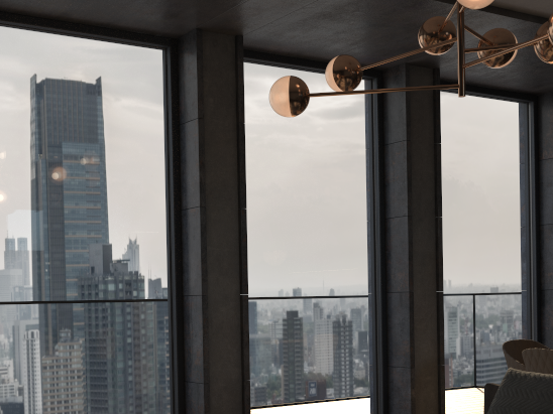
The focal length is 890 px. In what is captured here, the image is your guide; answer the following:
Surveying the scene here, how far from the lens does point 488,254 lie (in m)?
8.12

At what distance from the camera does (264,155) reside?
6.78 meters

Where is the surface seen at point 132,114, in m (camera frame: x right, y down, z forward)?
(-0.98, -0.63, 6.16)

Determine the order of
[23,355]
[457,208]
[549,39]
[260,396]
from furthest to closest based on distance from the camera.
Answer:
1. [457,208]
2. [260,396]
3. [23,355]
4. [549,39]

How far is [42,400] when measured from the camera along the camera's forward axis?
555 centimetres

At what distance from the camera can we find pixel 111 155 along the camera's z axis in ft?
19.8

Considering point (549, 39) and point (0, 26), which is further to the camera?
point (0, 26)

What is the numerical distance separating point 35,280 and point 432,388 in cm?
338

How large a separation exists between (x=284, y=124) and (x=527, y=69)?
217 cm

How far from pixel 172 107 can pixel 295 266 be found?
154 centimetres

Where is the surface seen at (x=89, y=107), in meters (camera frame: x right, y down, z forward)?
(-1.25, -0.66, 5.97)

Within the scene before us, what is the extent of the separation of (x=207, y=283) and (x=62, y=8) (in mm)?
1988

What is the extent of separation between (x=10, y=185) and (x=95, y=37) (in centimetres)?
119

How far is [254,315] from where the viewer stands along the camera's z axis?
259 inches

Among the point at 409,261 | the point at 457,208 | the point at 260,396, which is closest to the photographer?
the point at 260,396

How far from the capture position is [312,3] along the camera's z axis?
5795 millimetres

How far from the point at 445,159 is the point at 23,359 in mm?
4106

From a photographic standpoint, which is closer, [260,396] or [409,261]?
[260,396]

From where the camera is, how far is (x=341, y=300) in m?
7.08

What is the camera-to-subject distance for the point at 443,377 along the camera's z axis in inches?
285

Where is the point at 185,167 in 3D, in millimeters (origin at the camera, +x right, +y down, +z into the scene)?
(-635, -270, 6228)

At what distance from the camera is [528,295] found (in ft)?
27.5
